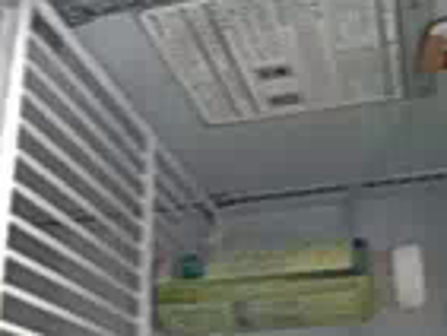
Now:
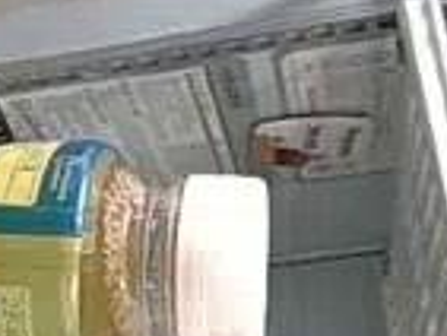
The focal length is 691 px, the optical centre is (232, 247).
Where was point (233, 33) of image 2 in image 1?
out of view
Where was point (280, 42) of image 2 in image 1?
out of view
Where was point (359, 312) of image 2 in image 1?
out of view
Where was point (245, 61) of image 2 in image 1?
out of view
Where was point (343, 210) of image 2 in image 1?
out of view
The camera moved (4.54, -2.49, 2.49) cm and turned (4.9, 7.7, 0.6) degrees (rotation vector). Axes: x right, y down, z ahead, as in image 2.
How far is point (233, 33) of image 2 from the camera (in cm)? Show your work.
Same point in image 1: out of view, so can't triangulate
Depth ≈ 32.2 cm
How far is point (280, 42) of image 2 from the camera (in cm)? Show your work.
Same point in image 1: out of view, so can't triangulate
Depth ≈ 33.1 cm
